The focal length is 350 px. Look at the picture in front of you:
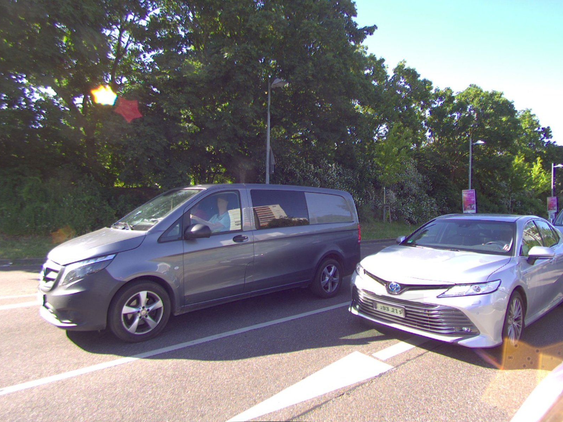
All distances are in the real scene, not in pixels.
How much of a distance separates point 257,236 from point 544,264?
3663 millimetres

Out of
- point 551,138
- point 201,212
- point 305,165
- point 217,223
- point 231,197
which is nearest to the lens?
point 217,223

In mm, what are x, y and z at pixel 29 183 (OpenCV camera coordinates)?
(-8931, -944, 12167)

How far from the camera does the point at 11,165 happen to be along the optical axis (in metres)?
14.3

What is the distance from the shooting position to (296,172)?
1968 centimetres

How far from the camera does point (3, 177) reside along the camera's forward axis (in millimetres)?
12777

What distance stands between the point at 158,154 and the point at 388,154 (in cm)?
1494

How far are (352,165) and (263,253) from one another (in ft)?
69.0

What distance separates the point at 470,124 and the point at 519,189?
939cm

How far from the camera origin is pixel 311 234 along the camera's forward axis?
566 cm

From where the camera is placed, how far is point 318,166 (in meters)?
21.4

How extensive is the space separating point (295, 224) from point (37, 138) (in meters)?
15.1

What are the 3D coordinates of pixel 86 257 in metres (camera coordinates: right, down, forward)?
(-2.07, 0.48, 3.67)

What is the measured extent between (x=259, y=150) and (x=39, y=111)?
25.3 ft

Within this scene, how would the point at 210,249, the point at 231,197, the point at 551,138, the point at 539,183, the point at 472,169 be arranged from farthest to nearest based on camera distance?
the point at 551,138 → the point at 539,183 → the point at 472,169 → the point at 231,197 → the point at 210,249

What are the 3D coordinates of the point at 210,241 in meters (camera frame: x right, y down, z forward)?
(-0.92, 0.38, 4.49)

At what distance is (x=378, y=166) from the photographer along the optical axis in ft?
85.0

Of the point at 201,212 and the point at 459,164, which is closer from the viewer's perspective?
the point at 201,212

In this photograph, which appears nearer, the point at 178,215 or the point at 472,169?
the point at 178,215

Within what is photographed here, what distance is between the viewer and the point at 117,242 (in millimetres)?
3904

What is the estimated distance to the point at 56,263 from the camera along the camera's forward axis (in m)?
3.94

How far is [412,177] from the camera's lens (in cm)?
2686

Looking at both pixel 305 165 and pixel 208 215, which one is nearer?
pixel 208 215
